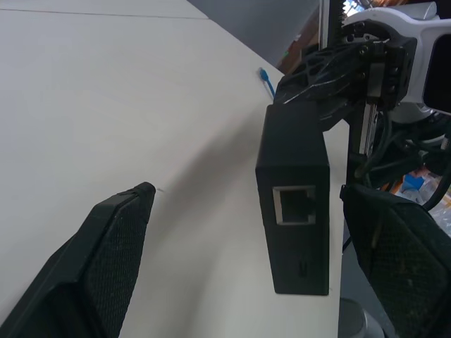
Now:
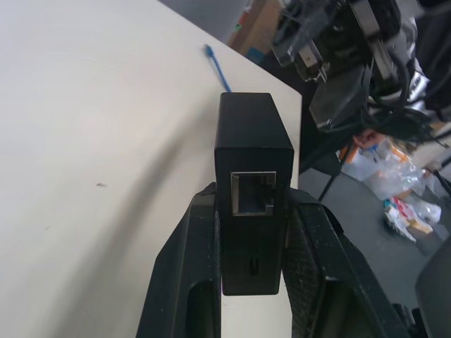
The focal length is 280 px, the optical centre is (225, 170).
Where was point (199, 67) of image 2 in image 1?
[253, 89]
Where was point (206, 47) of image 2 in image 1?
[261, 71]
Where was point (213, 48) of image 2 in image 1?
[267, 72]
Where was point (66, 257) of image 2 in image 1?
hidden
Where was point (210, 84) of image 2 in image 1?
[263, 106]
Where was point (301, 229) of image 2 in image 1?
on the gripper
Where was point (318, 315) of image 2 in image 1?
on the gripper
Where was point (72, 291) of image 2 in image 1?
hidden
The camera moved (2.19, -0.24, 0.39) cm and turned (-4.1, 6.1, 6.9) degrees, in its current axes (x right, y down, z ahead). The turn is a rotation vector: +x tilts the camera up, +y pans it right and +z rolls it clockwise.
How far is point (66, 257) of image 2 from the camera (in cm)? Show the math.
Same point in image 1: hidden, so can't triangulate
Depth by eye ≈ 15.3 cm
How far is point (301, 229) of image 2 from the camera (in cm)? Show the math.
Same point in image 1: it moves with the camera, so can't triangulate
Depth by eye ≈ 7.0 cm
